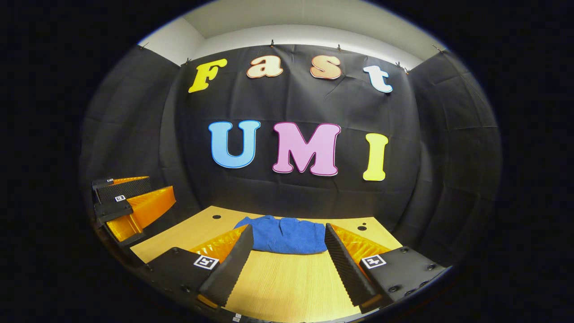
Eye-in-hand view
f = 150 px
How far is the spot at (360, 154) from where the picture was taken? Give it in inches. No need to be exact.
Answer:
29 inches
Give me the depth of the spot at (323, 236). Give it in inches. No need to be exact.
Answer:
23 inches
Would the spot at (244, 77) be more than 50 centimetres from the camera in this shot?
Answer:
yes
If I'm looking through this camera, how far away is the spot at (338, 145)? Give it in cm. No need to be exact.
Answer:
74 centimetres
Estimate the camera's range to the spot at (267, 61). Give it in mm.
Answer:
725 millimetres
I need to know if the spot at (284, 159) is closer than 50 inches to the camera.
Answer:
yes
